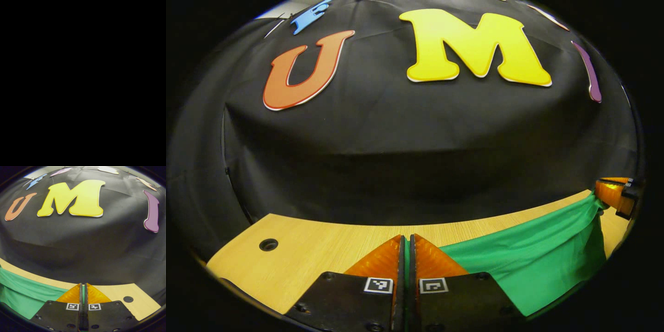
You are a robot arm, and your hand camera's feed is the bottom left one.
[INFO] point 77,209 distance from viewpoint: 0.28 metres
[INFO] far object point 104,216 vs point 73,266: Point 73,266
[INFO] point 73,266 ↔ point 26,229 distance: 0.34 metres
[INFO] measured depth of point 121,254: 0.31 metres
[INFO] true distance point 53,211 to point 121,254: 0.39 metres
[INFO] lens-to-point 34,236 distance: 0.31 metres
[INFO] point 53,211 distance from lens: 0.29 metres
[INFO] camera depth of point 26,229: 0.30 metres
